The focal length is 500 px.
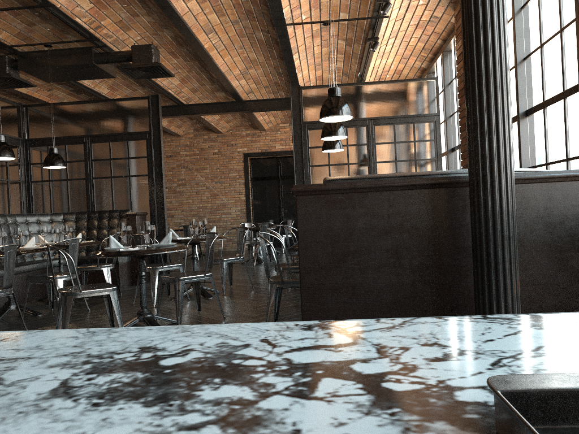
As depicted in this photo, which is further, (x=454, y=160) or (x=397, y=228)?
(x=454, y=160)

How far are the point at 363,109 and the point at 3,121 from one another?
18.9 ft

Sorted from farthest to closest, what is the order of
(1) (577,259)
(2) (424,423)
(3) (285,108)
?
(3) (285,108)
(1) (577,259)
(2) (424,423)

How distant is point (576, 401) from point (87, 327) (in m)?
5.18

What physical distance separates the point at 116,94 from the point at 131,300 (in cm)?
532

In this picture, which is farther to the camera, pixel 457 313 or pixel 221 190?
pixel 221 190

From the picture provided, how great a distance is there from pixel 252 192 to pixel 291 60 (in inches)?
291

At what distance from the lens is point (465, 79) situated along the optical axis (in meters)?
2.38

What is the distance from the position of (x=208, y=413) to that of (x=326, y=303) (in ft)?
8.03

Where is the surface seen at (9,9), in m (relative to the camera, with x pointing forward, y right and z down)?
(5.61, -3.13, -2.32)

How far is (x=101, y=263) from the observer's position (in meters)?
7.43

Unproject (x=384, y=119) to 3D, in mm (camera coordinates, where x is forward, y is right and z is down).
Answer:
(8075, 1525, -1571)

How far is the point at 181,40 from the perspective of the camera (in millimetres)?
7234

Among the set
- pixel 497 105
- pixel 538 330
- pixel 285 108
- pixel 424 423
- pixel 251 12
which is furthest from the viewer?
pixel 285 108

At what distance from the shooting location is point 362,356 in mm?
344

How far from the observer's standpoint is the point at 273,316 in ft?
16.2

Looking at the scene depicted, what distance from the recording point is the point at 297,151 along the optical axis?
26.9 ft

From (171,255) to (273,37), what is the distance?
8.56m

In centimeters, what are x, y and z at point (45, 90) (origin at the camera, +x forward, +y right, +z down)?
(967, -471, -244)

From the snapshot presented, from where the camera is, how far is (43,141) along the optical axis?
8.45 meters

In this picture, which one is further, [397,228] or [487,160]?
[397,228]

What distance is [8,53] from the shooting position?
23.0 feet

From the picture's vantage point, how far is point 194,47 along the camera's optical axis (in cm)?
727
